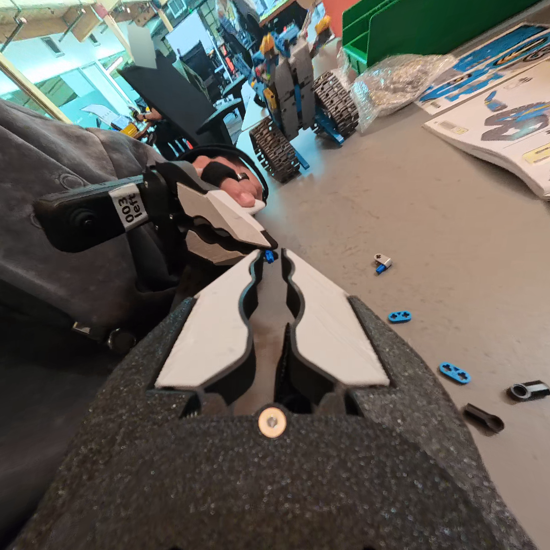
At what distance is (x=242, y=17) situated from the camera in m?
2.130

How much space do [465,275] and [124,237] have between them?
0.357 m

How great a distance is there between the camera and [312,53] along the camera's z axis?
289 millimetres

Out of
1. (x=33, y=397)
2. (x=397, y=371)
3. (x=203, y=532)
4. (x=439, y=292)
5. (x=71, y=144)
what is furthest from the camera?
(x=71, y=144)

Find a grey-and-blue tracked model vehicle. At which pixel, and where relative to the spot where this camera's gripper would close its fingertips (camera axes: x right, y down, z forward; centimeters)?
(298, 113), offset (3.7, -23.7, 20.8)

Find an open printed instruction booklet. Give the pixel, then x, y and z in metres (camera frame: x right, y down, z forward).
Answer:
[491, 133], at (0.216, -0.141, 0.230)

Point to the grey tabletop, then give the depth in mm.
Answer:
(416,208), 233 mm

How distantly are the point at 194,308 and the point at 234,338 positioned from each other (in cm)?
2.3

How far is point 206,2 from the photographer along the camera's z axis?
14.588ft

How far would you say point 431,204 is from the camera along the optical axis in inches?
8.94

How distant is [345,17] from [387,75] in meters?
0.293

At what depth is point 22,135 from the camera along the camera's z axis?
24.2 centimetres

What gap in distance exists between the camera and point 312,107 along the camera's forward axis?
357mm

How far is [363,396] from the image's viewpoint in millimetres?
60

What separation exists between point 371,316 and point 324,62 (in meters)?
0.944

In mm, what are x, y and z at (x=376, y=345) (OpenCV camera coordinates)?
(33, 23, 74)

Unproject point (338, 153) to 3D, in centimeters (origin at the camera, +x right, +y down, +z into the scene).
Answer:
(10.0, -19.2, 36.5)

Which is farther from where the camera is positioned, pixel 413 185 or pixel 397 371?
pixel 413 185

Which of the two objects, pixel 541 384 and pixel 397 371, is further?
pixel 541 384

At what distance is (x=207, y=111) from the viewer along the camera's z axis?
50.96 inches

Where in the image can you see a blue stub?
[381, 269]
